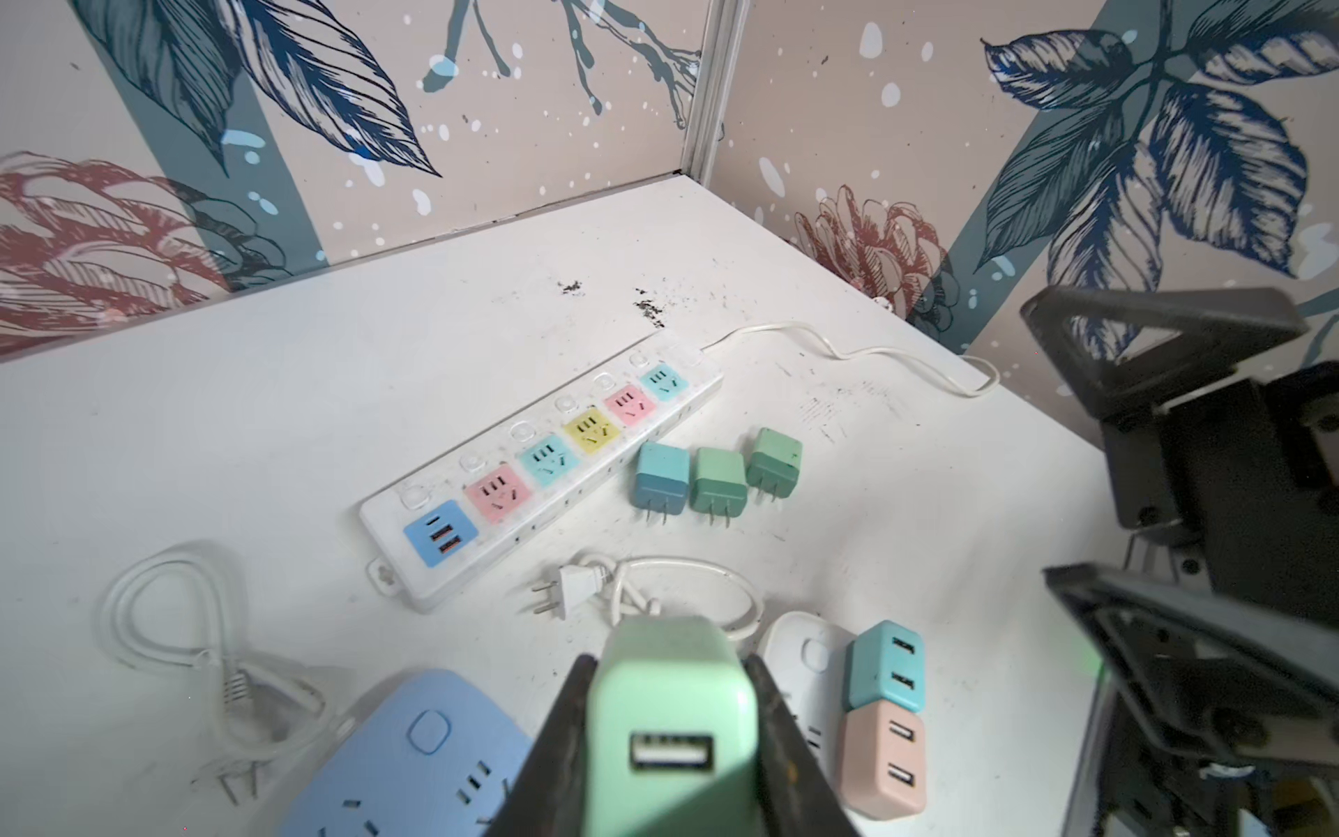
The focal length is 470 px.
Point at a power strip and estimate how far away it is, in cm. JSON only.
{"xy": [499, 486], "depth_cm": 32.9}
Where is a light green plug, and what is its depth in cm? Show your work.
Position in the image: (671, 702)
Edge pixels: (586, 726), (757, 726)
Apparent size = 757 - 586 = 171 px
Real size ≈ 2.5 cm
Distance = focal length × real size / apparent size = 470 × 2.5 / 171 = 6.9 cm
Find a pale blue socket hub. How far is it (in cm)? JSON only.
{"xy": [420, 774], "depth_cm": 22.5}
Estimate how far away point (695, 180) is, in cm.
82.3
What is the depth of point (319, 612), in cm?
28.7
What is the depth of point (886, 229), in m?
0.64
